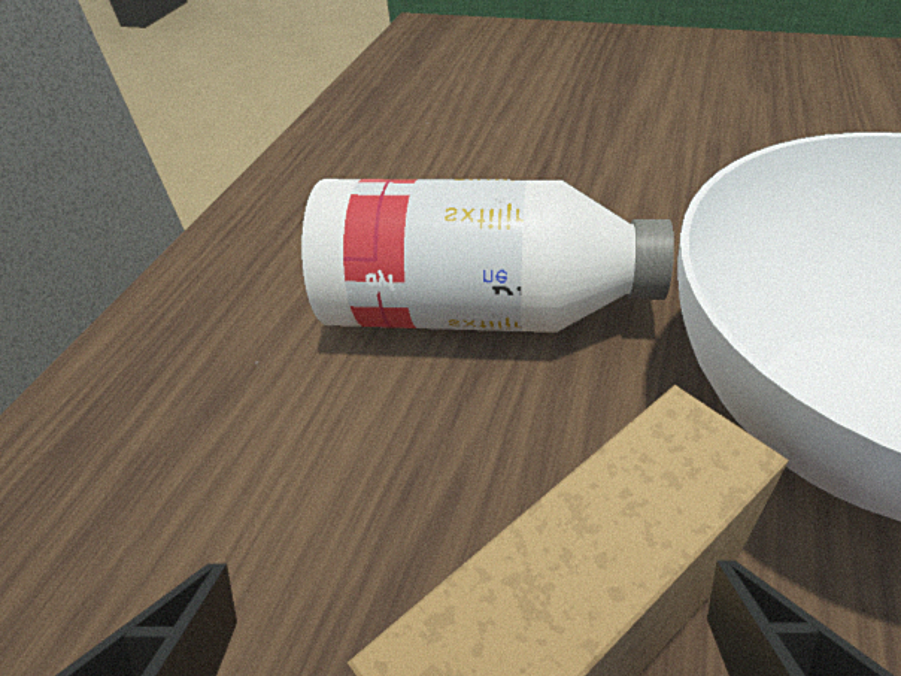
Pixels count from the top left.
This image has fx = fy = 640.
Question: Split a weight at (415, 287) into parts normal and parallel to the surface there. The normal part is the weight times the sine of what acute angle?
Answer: 15°

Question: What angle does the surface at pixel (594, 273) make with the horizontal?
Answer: 70°

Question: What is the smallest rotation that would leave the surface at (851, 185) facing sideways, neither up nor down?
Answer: 17°

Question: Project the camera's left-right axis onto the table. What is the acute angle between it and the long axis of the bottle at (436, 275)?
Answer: 7°

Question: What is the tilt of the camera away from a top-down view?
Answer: 45°

